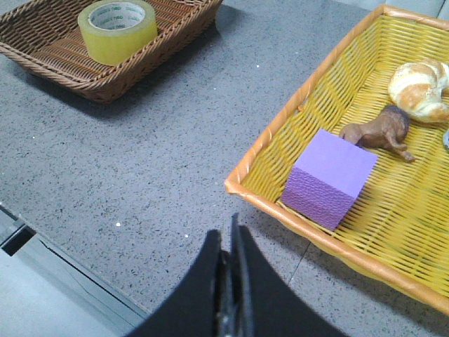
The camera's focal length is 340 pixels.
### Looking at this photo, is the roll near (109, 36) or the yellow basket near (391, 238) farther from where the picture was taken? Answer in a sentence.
Looking at the roll near (109, 36) and the yellow basket near (391, 238), the one further back is the roll.

